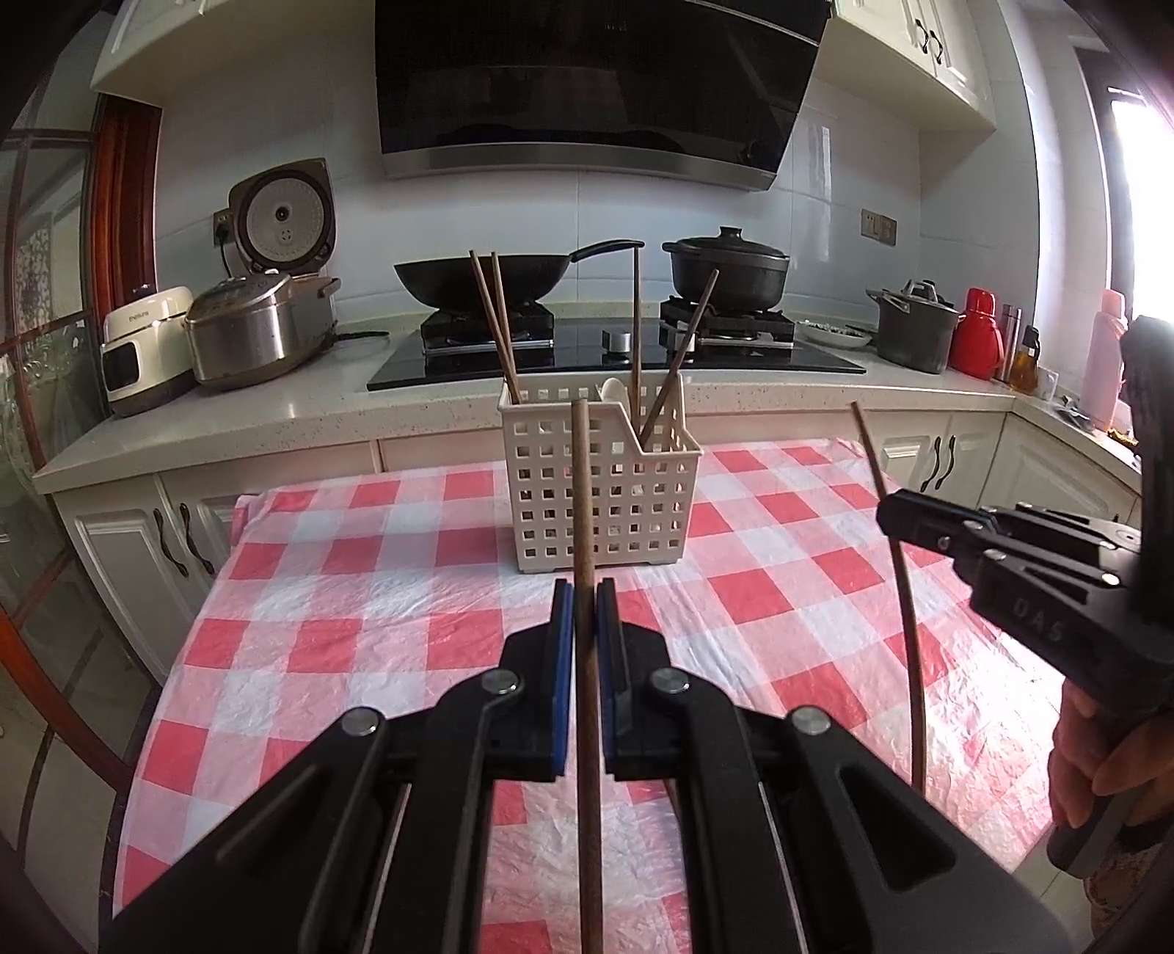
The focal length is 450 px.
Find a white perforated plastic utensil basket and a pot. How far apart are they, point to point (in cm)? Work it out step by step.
White perforated plastic utensil basket: pixel (642, 492), depth ≈ 34.7 cm
Pot: pixel (752, 269), depth ≈ 69.0 cm
Difference in the image plane ≈ 45.2 cm
Depth difference = 69.0 - 34.7 = 34.3 cm
Distance = sqrt(difference in the image plane^2 + depth difference^2) = sqrt(45.2^2 + 34.3^2) = 56.7 cm
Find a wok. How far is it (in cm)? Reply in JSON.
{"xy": [442, 282], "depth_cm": 62.1}
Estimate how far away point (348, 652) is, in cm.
28.6
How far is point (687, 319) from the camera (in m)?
0.781
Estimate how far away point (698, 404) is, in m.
0.554
